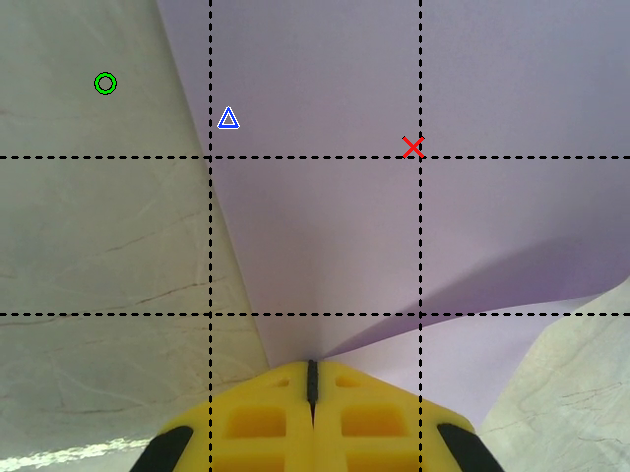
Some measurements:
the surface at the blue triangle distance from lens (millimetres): 64
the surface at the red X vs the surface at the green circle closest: surface at the green circle
